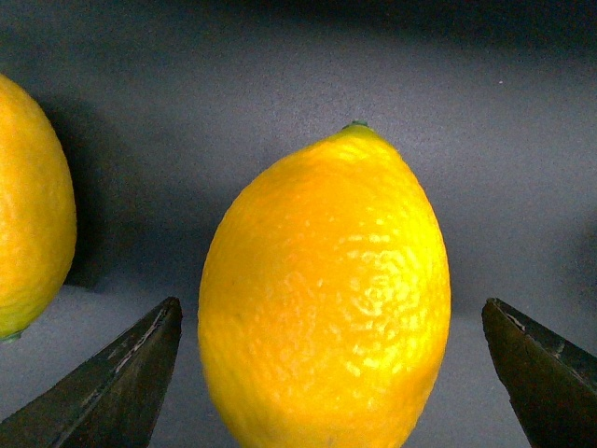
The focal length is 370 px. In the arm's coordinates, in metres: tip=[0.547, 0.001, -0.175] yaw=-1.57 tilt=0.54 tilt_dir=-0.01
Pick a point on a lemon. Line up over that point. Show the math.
Lemon: pixel (327, 290)
Where the gripper would land: (327, 312)
Offset right in the image ≈ -0.003 m
Offset up in the image ≈ 0.011 m
Image right, in the arm's axes = (cos(yaw), sin(yaw)) = (cos(-1.57), sin(-1.57)) = (0.001, -1.000)
Image up, in the arm's axes = (-sin(yaw), cos(yaw)) = (1.000, 0.001)
Move = offset right · image right + offset up · image up = -0.003 · (0.001, -1.000) + 0.011 · (1.000, 0.001) = (0.011, 0.003) m
Target = tip + move = (0.547, 0.001) + (0.011, 0.003) = (0.558, 0.004) m
Distance to move = √(0.011² + 0.003²) = 0.011 m
Lined up already (within 0.02 m)? 0.011 < 0.02, so yes
